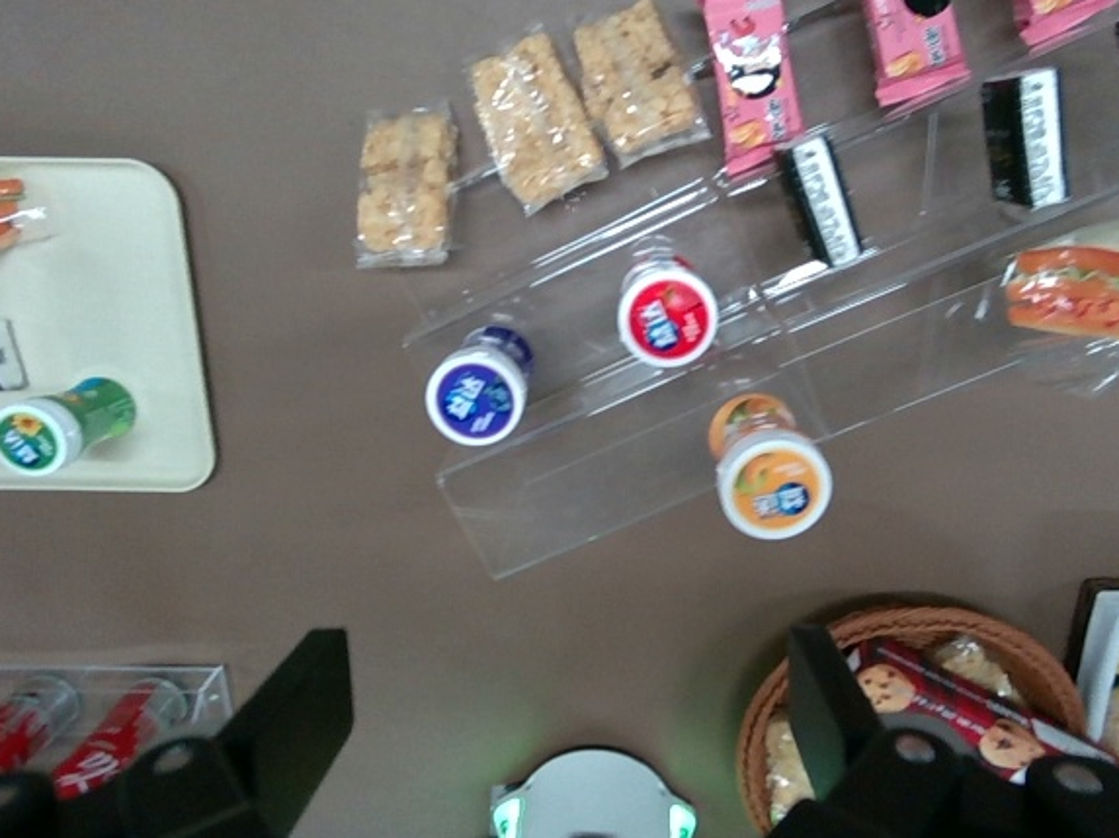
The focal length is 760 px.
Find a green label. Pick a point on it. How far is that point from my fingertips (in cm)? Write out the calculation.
Where the fingertips would meet: at (576, 635), depth ≈ 15.5 cm
Green label: at (26, 442), depth ≈ 53.0 cm
Forward = object depth - fingertip depth = 53.0 - 15.5 = 37.5 cm
Right of the fingertips ≈ -41.5 cm
Down from the fingertips ≈ -0.6 cm
Distance = sqrt(forward^2 + right^2 + down^2) = sqrt(37.5^2 + (-41.5)^2 + (-0.6)^2) = 55.9 cm
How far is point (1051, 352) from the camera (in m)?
0.437
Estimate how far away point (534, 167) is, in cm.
51.6
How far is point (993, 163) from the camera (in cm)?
45.5
